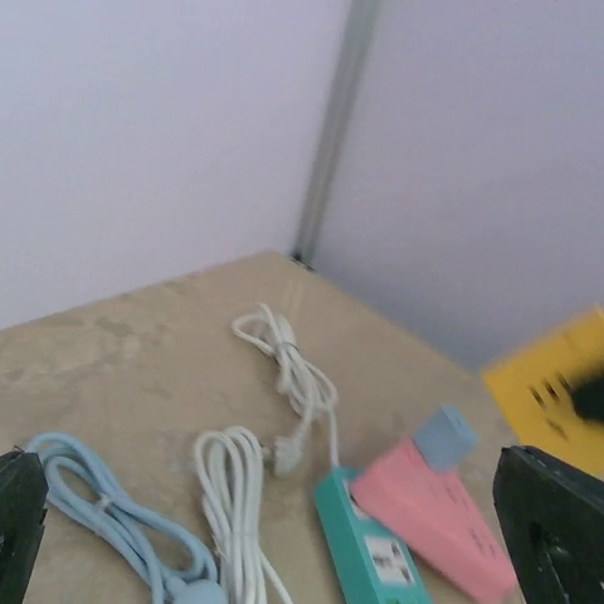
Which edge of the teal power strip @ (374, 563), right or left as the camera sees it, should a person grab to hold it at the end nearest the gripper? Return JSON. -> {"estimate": "left"}
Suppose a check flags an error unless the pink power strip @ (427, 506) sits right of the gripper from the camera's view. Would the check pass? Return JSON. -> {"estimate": "yes"}
